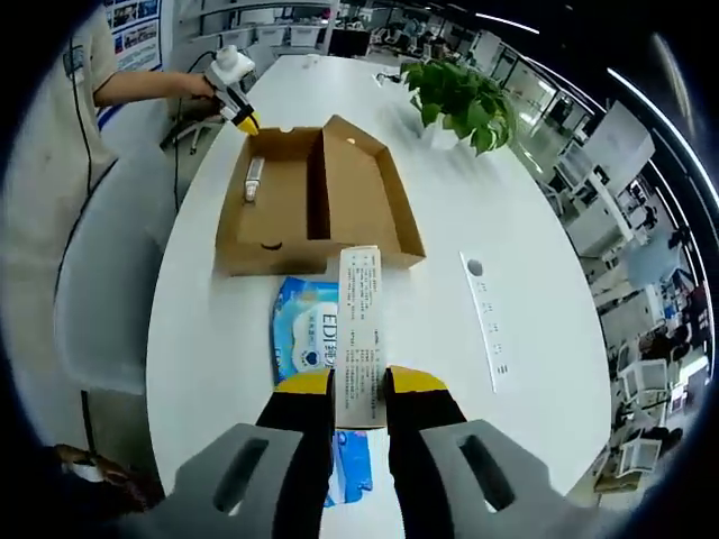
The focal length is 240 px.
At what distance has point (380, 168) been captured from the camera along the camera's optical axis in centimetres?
49.4

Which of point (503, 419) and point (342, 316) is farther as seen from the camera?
point (503, 419)

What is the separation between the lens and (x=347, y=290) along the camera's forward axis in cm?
14.3

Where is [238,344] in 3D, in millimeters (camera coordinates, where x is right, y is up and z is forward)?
(-171, -110, 287)

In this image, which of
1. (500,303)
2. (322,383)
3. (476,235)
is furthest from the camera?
(476,235)

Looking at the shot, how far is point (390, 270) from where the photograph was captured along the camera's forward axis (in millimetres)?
398

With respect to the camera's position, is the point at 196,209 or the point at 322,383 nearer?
the point at 322,383

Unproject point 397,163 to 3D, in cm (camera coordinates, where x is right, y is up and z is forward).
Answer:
(9.2, 25.9, 55.7)

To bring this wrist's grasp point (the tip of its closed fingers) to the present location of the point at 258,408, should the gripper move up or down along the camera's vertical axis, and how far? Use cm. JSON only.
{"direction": "down", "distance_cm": 13.5}

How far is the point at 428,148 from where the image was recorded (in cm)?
63.9

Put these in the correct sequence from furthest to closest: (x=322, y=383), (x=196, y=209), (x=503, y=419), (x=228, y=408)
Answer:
(x=196, y=209)
(x=503, y=419)
(x=228, y=408)
(x=322, y=383)

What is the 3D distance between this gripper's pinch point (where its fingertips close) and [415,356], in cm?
23.2

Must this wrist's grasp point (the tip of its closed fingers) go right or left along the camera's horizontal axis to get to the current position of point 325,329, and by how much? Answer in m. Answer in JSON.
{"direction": "left", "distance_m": 0.056}

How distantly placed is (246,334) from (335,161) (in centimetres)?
31.8

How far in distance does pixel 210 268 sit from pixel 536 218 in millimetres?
885

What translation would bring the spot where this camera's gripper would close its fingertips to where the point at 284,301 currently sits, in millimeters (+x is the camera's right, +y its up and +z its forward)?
(-109, 9, 165)

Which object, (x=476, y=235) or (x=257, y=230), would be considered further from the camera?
(x=476, y=235)

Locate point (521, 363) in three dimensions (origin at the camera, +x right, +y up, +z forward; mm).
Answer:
(318, -193, 359)

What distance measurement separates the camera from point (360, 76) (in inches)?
36.55

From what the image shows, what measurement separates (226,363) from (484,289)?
0.47m

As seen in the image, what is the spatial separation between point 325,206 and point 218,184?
0.27 meters

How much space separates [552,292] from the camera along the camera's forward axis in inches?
18.51

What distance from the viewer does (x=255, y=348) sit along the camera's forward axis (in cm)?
29.1

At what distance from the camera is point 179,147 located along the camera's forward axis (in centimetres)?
146.3

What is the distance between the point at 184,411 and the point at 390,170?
57.5 centimetres

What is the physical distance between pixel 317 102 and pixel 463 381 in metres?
0.88

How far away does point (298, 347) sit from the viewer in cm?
26.7
